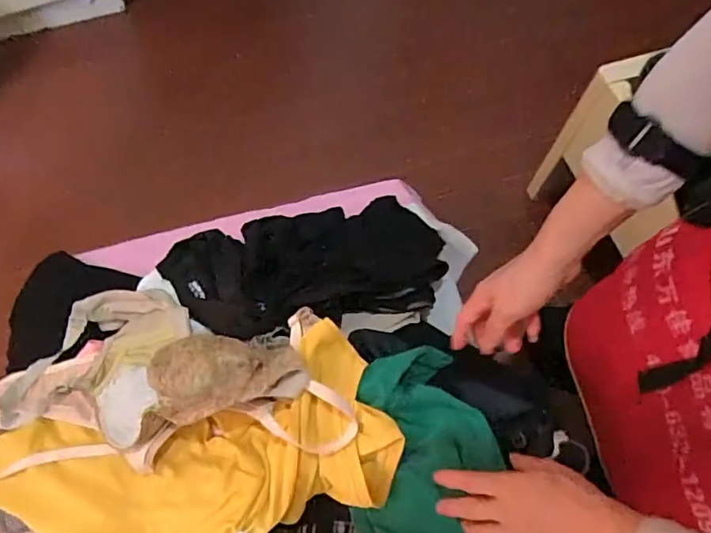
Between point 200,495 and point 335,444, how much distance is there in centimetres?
15.6

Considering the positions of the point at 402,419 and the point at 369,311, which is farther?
the point at 369,311

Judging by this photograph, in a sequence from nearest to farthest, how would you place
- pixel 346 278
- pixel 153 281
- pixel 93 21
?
pixel 346 278 → pixel 153 281 → pixel 93 21

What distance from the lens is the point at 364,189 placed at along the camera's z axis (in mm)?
842

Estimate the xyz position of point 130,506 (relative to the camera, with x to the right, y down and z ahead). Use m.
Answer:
(-0.236, 0.252, 0.554)

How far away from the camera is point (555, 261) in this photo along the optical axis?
17.77 inches

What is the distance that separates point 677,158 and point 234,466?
1.543 feet

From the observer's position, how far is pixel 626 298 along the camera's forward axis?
0.649 meters

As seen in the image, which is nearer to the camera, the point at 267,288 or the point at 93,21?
the point at 267,288

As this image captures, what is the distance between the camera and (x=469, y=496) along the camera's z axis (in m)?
0.504

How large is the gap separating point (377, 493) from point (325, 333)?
16.7 centimetres

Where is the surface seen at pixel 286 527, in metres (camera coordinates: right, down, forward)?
(-0.071, 0.267, 0.552)

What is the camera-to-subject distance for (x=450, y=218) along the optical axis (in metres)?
1.324

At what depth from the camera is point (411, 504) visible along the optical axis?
55.8cm

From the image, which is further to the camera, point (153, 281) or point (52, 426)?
point (153, 281)

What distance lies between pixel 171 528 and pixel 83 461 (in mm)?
124

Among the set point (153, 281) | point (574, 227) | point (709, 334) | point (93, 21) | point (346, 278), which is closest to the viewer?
point (574, 227)

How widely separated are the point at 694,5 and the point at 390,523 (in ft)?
3.331

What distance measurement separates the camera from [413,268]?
2.196ft

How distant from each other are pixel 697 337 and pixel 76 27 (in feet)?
5.402

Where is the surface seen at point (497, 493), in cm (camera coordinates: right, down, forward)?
(12.1, 19.6, 48.2)

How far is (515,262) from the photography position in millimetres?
474

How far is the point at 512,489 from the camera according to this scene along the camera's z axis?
1.553ft
